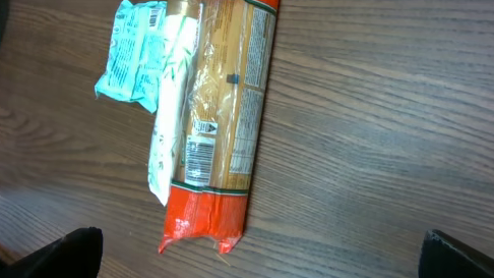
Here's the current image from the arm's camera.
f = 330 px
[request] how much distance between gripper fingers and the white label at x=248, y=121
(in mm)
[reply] 227
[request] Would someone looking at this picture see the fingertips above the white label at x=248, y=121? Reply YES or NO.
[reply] NO
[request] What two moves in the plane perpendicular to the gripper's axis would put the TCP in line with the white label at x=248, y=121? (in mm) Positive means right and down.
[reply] [-11, 58]
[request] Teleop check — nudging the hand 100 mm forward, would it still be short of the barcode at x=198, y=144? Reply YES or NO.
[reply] YES
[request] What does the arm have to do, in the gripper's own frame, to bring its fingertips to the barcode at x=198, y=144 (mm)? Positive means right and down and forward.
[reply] [-55, 69, 195]
